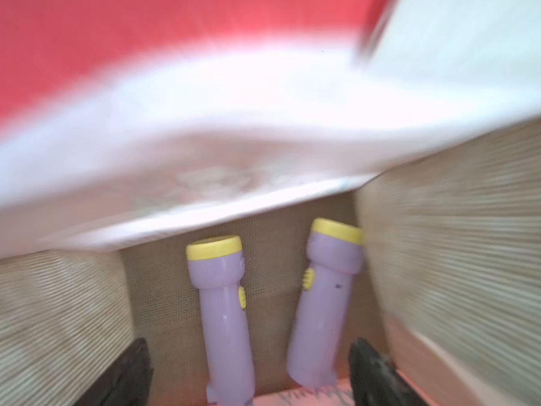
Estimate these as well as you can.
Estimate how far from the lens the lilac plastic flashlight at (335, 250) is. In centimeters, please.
about 21.3 cm

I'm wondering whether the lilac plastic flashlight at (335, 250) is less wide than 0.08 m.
yes

